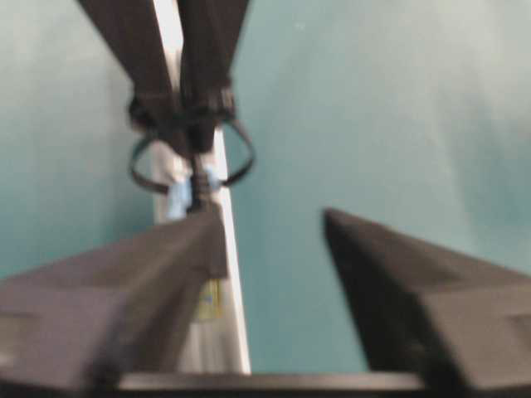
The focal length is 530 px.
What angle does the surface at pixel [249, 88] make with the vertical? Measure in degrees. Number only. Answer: 90
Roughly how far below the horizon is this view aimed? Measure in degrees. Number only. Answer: 71
